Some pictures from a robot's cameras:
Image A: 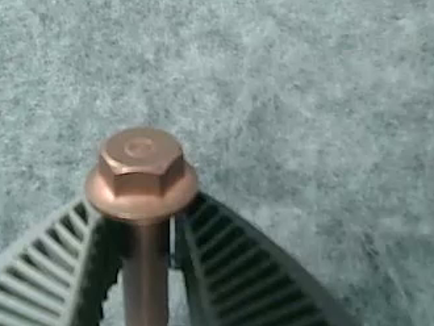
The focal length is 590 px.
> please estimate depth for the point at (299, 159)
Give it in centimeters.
About 17 centimetres.
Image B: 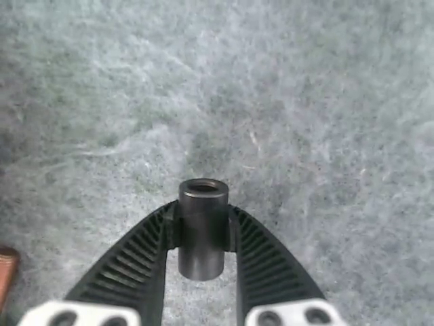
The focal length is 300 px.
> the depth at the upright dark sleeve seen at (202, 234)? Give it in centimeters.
About 11 centimetres.
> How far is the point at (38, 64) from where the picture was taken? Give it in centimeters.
About 13 centimetres.
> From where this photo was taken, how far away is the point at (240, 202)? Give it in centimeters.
About 13 centimetres.
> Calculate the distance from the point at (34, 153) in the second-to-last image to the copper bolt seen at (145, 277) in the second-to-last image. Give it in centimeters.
About 7 centimetres.
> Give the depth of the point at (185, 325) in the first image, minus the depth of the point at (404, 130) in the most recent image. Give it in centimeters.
3 centimetres.
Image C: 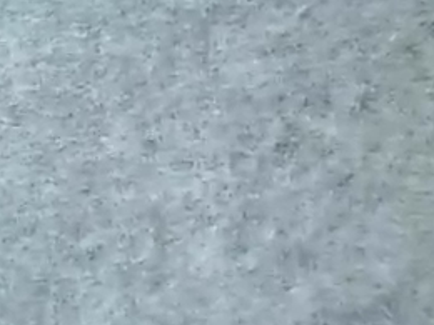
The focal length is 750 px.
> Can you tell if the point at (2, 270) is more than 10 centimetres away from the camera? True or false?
True.
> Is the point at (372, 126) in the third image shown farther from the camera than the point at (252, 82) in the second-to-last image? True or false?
True.
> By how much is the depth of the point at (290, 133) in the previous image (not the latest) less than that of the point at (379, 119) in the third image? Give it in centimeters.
11 centimetres.
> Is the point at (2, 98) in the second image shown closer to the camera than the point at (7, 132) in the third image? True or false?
True.
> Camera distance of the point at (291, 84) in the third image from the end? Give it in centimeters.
About 17 centimetres.
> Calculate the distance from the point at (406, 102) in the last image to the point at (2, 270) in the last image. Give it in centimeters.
About 14 centimetres.
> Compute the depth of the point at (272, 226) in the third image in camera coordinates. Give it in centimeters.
About 22 centimetres.
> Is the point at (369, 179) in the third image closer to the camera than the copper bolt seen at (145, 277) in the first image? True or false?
False.
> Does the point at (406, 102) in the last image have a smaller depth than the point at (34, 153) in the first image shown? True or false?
False.
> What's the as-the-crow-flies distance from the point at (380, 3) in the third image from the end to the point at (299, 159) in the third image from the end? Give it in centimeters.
About 6 centimetres.
